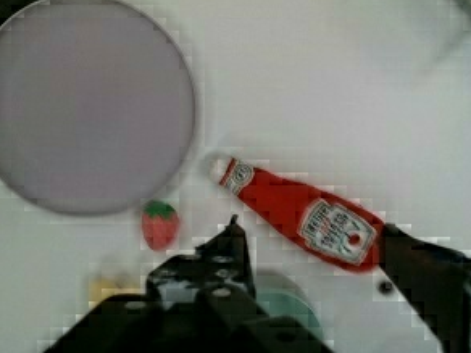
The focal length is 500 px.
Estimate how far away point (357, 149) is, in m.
0.577
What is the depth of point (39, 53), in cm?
54.6
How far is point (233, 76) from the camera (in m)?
0.579
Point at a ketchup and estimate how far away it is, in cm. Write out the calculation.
Location: (302, 211)
Opposite edges: (291, 241), (313, 187)
Apparent size = √((313 − 291)² + (241 − 187)²) = 58 px
Real size ≈ 6.1 cm
Distance from the camera = focal length × real size ÷ apparent size = 500 × 6.1 ÷ 58 = 52.6 cm
